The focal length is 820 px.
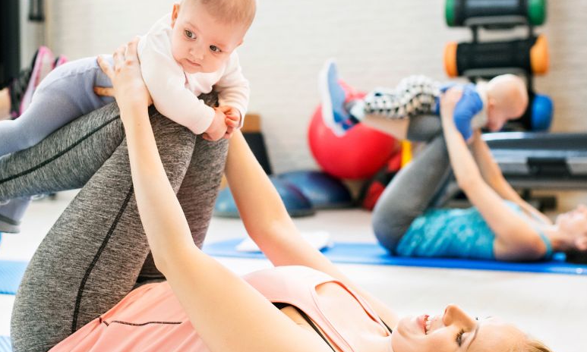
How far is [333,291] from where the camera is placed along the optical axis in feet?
5.21

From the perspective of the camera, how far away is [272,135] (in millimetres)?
7367

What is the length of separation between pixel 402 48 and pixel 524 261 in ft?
10.8

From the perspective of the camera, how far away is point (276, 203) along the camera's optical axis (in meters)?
1.77

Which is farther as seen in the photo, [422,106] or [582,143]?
[582,143]

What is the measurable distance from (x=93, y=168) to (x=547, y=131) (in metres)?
4.94

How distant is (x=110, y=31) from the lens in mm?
7716

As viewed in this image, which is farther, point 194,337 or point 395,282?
point 395,282

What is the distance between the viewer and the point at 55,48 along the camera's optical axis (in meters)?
7.90

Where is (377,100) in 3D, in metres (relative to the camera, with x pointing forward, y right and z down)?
(3.97, 0.40, -0.36)

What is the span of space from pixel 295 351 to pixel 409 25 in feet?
19.2

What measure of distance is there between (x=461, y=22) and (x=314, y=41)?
4.94 ft

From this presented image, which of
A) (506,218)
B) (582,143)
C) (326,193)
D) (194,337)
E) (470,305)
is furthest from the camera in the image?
(326,193)

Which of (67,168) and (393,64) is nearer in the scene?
(67,168)

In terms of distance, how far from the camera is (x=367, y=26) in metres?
7.00

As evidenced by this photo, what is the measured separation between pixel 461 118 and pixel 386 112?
0.35m

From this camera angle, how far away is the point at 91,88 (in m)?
1.68

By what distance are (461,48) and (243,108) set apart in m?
4.68

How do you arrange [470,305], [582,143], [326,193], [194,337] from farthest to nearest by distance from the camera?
[326,193] → [582,143] → [470,305] → [194,337]

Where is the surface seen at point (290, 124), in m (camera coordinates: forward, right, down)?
(7.31, -0.03, -0.45)

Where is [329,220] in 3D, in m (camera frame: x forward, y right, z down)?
(5.94, 0.25, 0.32)

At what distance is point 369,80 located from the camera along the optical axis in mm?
7019

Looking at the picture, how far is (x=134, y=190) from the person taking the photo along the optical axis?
1.46 m
